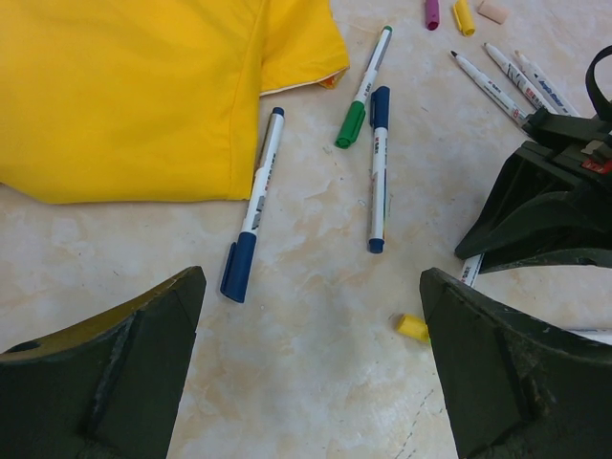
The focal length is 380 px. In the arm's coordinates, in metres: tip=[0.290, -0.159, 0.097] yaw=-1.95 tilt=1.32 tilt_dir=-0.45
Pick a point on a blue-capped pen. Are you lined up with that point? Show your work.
Blue-capped pen: at (234, 282)
Spot straight below the gripper: (279, 320)
Error right in the picture ~ -0.029 m
Error up in the picture ~ 0.018 m
Picture right, in the arm's axes = (cos(yaw), sin(yaw)) = (cos(-1.95), sin(-1.95)) = (-0.370, -0.929)
Picture up, in the arm's axes = (-sin(yaw), cos(yaw)) = (0.929, -0.370)
Move = error right * picture right + error up * picture up = -0.029 * (-0.370, -0.929) + 0.018 * (0.929, -0.370) = (0.027, 0.020) m
New position = tip + move = (0.290, -0.159) + (0.027, 0.020) = (0.317, -0.139) m
Length of the move = sqrt(0.027**2 + 0.020**2) = 0.034 m
Lined up (within 0.02 m)? 0.034 >= 0.02, so no
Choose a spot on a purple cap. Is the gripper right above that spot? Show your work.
Purple cap: at (434, 14)
Spot straight below the gripper: (279, 320)
Error right in the picture ~ 0.136 m
Error up in the picture ~ 0.294 m
Picture right, in the arm's axes = (cos(yaw), sin(yaw)) = (cos(-1.95), sin(-1.95)) = (-0.370, -0.929)
Picture up, in the arm's axes = (-sin(yaw), cos(yaw)) = (0.929, -0.370)
Move = error right * picture right + error up * picture up = 0.136 * (-0.370, -0.929) + 0.294 * (0.929, -0.370) = (0.223, -0.235) m
New position = tip + move = (0.290, -0.159) + (0.223, -0.235) = (0.513, -0.394) m
Length of the move = sqrt(0.223**2 + (-0.235)**2) = 0.324 m
Lined up (within 0.02 m)? 0.324 >= 0.02, so no
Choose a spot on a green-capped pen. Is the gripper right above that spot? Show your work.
Green-capped pen: at (351, 126)
Spot straight below the gripper: (279, 320)
Error right in the picture ~ 0.046 m
Error up in the picture ~ 0.142 m
Picture right, in the arm's axes = (cos(yaw), sin(yaw)) = (cos(-1.95), sin(-1.95)) = (-0.370, -0.929)
Picture up, in the arm's axes = (-sin(yaw), cos(yaw)) = (0.929, -0.370)
Move = error right * picture right + error up * picture up = 0.046 * (-0.370, -0.929) + 0.142 * (0.929, -0.370) = (0.115, -0.095) m
New position = tip + move = (0.290, -0.159) + (0.115, -0.095) = (0.405, -0.254) m
Length of the move = sqrt(0.115**2 + (-0.095)**2) = 0.149 m
Lined up (within 0.02 m)? 0.149 >= 0.02, so no
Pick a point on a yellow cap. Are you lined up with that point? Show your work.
Yellow cap: at (464, 19)
Spot straight below the gripper: (279, 320)
Error right in the picture ~ 0.171 m
Error up in the picture ~ 0.302 m
Picture right, in the arm's axes = (cos(yaw), sin(yaw)) = (cos(-1.95), sin(-1.95)) = (-0.370, -0.929)
Picture up, in the arm's axes = (-sin(yaw), cos(yaw)) = (0.929, -0.370)
Move = error right * picture right + error up * picture up = 0.171 * (-0.370, -0.929) + 0.302 * (0.929, -0.370) = (0.217, -0.271) m
New position = tip + move = (0.290, -0.159) + (0.217, -0.271) = (0.507, -0.430) m
Length of the move = sqrt(0.217**2 + (-0.271)**2) = 0.347 m
Lined up (within 0.02 m)? 0.347 >= 0.02, so no
